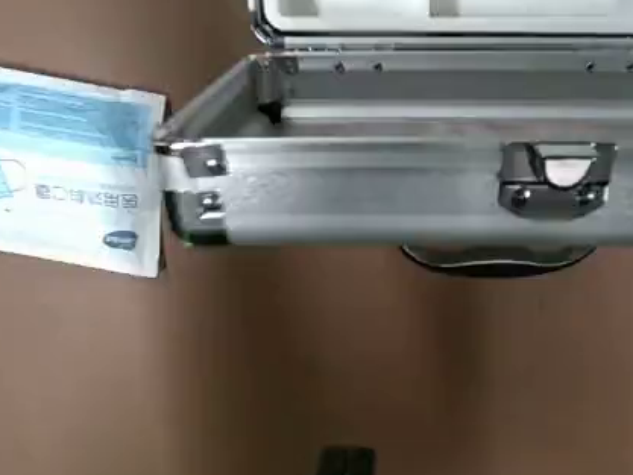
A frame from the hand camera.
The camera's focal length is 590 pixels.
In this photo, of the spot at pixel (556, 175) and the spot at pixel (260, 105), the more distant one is the spot at pixel (260, 105).
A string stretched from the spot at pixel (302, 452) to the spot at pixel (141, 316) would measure 190mm.
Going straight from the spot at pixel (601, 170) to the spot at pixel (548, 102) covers 152mm.
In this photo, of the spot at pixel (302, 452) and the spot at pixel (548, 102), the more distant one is the spot at pixel (302, 452).
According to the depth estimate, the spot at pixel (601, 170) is 170mm from the camera.
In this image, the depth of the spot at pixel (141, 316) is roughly 516mm.
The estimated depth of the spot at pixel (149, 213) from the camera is 484mm.
